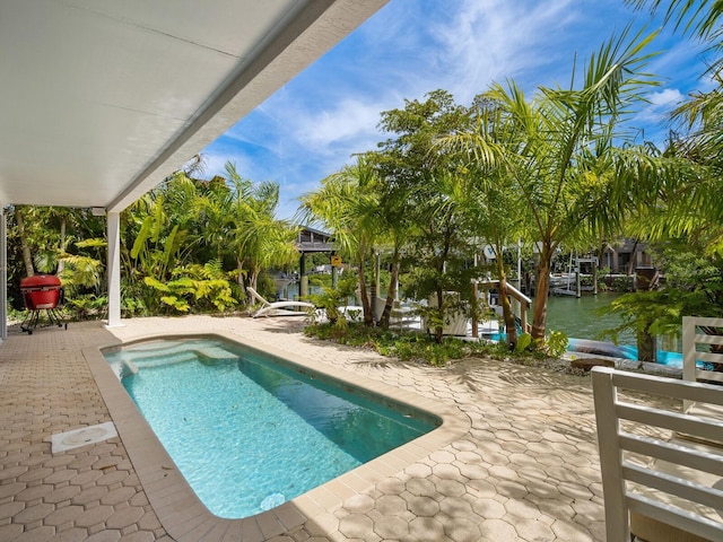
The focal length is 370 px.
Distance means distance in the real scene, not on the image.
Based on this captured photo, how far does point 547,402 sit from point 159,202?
12.5 metres

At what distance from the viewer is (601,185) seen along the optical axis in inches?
219

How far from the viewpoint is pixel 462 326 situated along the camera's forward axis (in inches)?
395

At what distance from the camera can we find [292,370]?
6863 mm

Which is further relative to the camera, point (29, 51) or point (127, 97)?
point (127, 97)

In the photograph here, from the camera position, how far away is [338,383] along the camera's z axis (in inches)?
227

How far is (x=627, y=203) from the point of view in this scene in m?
5.12

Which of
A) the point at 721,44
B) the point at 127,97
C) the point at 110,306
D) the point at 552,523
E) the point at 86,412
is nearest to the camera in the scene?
the point at 552,523

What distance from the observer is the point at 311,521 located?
8.14ft

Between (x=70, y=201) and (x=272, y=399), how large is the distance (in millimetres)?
8041

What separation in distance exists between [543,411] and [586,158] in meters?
3.85

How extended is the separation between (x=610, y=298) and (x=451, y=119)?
28554 mm

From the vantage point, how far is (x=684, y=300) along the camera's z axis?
500 cm

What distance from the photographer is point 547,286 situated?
6.33m

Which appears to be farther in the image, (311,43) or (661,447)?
(311,43)

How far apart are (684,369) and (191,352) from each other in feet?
29.2

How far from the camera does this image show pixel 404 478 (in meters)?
3.02

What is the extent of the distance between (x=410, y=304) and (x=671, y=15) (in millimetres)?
6096

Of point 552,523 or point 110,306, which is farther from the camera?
point 110,306

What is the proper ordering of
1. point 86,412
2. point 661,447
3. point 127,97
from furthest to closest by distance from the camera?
point 86,412 → point 127,97 → point 661,447

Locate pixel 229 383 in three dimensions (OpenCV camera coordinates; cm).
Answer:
(-241, 206, 672)

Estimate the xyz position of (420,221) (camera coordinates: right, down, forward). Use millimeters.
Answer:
(1253, -1039, 7758)

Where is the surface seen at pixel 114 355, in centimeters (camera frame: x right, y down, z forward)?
(-546, 186, 812)
